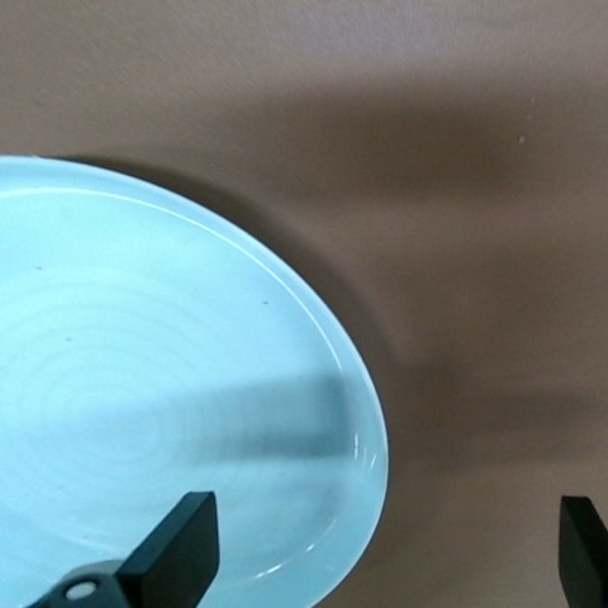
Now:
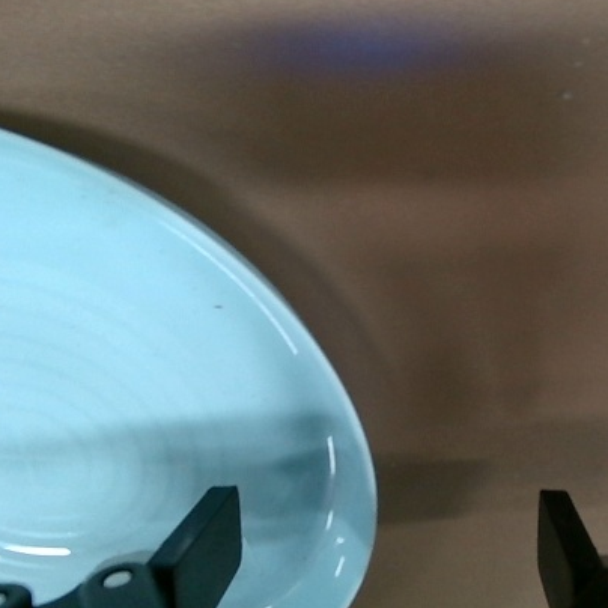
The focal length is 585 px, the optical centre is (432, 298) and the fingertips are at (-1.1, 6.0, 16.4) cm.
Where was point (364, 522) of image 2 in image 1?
[380, 474]
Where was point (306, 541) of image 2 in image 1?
[337, 483]
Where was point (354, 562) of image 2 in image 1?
[372, 506]
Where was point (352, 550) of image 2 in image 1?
[371, 495]
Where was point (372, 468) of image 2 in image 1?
[385, 432]
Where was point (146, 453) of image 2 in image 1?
[206, 419]
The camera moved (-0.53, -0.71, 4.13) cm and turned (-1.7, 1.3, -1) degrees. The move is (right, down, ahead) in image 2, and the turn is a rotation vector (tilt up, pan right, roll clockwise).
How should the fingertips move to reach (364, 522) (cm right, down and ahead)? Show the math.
Match in image 1: (380, 474)
Lens distortion: small
With the camera's turn undone = (380, 474) rotated by (1.7, -1.3, 1) degrees = (364, 455)
Disparity in y = 455 - 522 = -67 px
Pixels from centre = 455 - 298 = 157 px
Depth = (focal length * move down - pixels from centre * move ahead) / disparity = (585 * (-0.71) - 157 * 4.13) / (-67) = (-415.35 - 648.41) / (-67) = -1063.76 / (-67) = 15.9 cm
Right of the camera = (x - centre x) * depth / focal length = (364 - 432) * 15.9 / 585 = -1.8 cm
Down from the camera = (y - centre y) * depth / focal length = (522 - 298) * 15.9 / 585 = 6.1 cm
Offset = (right, down, depth) - fingertips = (-1.8, 6.1, 15.9) - (-1.1, 6.0, 16.4) = (-0.7, 0.1, -0.5) cm
Would closing now pinch that exact spot? yes
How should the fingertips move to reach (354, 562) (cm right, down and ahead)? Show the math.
Match in image 1: (372, 506)
Lens distortion: small
With the camera's turn undone = (372, 506) rotated by (1.7, -1.3, 1) degrees = (356, 486)
Disparity in y = 486 - 562 = -76 px
Pixels from centre = 486 - 298 = 188 px
Depth = (focal length * move down - pixels from centre * move ahead) / disparity = (585 * (-0.71) - 188 * 4.13) / (-76) = (-415.35 - 776.44) / (-76) = -1191.79 / (-76) = 15.7 cm
Right of the camera = (x - centre x) * depth / focal length = (354 - 432) * 15.7 / 585 = -2.1 cm
Down from the camera = (y - centre y) * depth / focal length = (562 - 298) * 15.7 / 585 = 7.1 cm
Offset = (right, down, depth) - fingertips = (-2.1, 7.1, 15.7) - (-1.1, 6.0, 16.4) = (-1.0, 1.1, -0.7) cm
Would closing now pinch that exact spot? maybe
